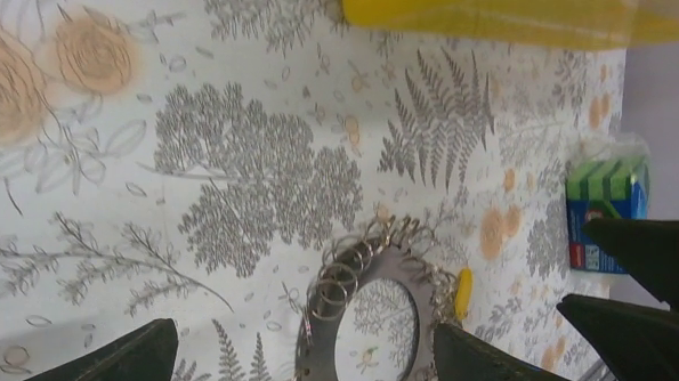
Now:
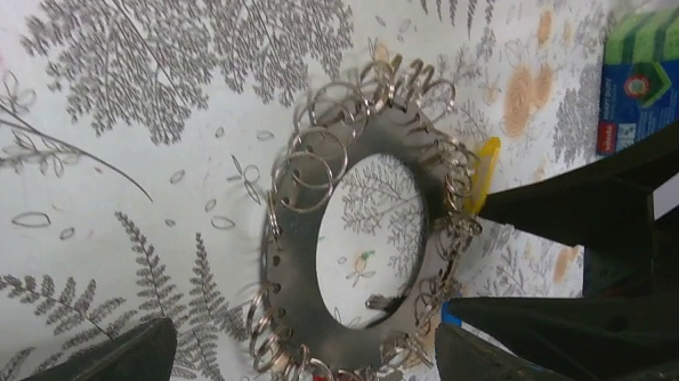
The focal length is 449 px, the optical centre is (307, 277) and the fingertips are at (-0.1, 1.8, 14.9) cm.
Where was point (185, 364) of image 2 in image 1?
out of view
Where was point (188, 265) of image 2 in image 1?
[250, 353]
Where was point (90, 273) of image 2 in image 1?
[194, 356]
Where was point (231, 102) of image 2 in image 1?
[283, 250]
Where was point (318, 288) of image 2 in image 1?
[336, 373]
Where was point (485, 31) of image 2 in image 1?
[460, 188]
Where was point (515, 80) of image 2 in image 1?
[487, 218]
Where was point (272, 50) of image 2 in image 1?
[310, 217]
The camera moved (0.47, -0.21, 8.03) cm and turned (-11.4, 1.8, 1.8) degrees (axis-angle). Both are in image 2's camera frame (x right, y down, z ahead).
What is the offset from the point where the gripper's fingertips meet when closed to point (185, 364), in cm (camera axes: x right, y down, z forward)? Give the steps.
In image 1: out of view, so can't triangulate
Estimated depth ≈ 16.1 cm
Right of the camera = (x - centre x) * depth / focal length = (185 - 307) * 16.1 / 449 = -4.4 cm
Down from the camera = (y - centre y) * depth / focal length = (364 - 277) * 16.1 / 449 = 3.1 cm
Offset = (right, down, depth) - fingertips = (-4.4, 3.1, 16.1) - (-0.1, 1.8, 14.9) = (-4.3, 1.3, 1.2) cm
Between the fingers? maybe
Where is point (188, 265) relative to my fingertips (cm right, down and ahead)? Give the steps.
In image 1: (250, 353)
Lens distortion: small
Without the rotation = (250, 353) rotated by (11.4, -1.8, -1.8) degrees = (237, 265)
Disparity in x = 237 - 188 = 49 px
Pixels from centre = 237 - 307 = -70 px
Depth = (focal length * move right - pixels from centre * move ahead) / disparity = (449 * 0.47 - (-70) * 8.03) / 49 = (211.03 - (-562.1)) / 49 = 773.13 / 49 = 15.8 cm
Right of the camera = (x - centre x) * depth / focal length = (188 - 307) * 15.8 / 449 = -4.2 cm
Down from the camera = (y - centre y) * depth / focal length = (265 - 277) * 15.8 / 449 = -0.4 cm
Offset = (right, down, depth) - fingertips = (-4.2, -0.4, 15.8) - (-0.1, 1.8, 14.9) = (-4.1, -2.2, 0.9) cm
Between the fingers? no
